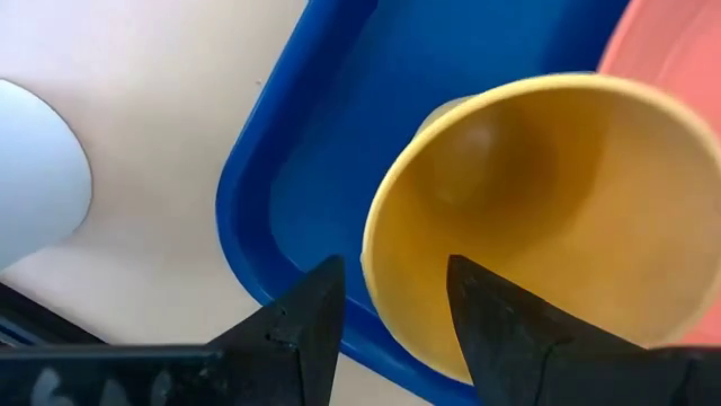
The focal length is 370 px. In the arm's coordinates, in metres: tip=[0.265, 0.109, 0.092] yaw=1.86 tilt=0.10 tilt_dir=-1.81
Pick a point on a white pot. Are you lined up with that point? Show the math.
White pot: at (33, 169)
Where the gripper would land: (398, 187)
Gap right in the picture ≈ -0.193 m
Gap up in the picture ≈ 0.014 m
Picture right, in the arm's axes = (cos(yaw), sin(yaw)) = (cos(1.86), sin(1.86)) = (-0.285, 0.958)
Picture up, in the arm's axes = (-sin(yaw), cos(yaw)) = (-0.958, -0.285)
Move = gap right × picture right + gap up × picture up = -0.193 × (-0.285, 0.958) + 0.014 × (-0.958, -0.285) = (0.042, -0.189) m
Goal = tip + move = (0.265, 0.109) + (0.042, -0.189) = (0.307, -0.080) m
Length of the move = √(0.042² + (-0.189)²) = 0.194 m
Lined up (within 0.02 m)? 0.194 ≥ 0.02, so no
